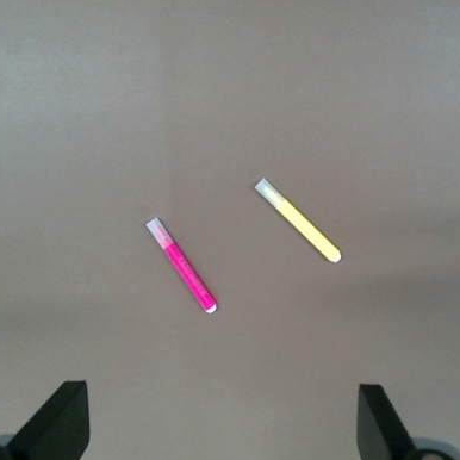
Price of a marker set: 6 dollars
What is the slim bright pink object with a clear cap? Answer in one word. Marker
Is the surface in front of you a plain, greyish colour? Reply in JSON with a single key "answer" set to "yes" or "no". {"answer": "yes"}
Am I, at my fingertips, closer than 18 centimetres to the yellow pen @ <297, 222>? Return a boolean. False
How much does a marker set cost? A marker set costs 6 dollars.
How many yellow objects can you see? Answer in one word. One
